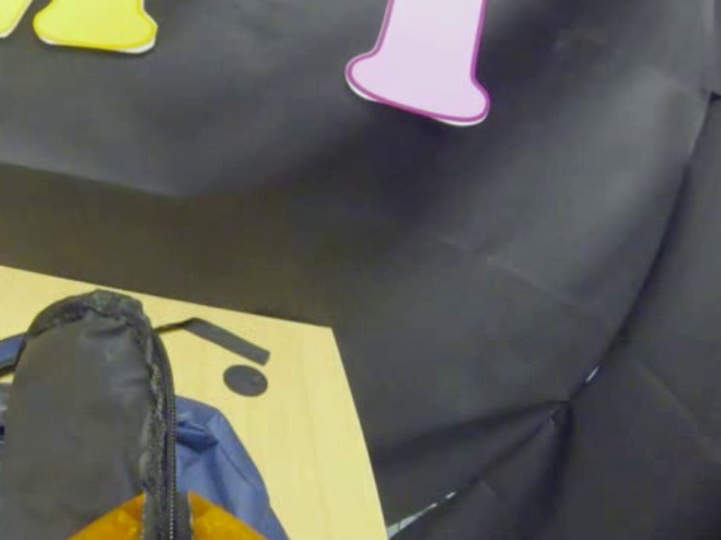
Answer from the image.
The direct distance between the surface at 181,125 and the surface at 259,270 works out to 239 millimeters.
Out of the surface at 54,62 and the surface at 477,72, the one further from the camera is the surface at 477,72.
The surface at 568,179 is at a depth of 641 millimeters.
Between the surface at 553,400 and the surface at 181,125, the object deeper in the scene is the surface at 553,400.
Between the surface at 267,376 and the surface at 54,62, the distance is 515 millimeters.
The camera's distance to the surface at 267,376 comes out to 605 millimeters.
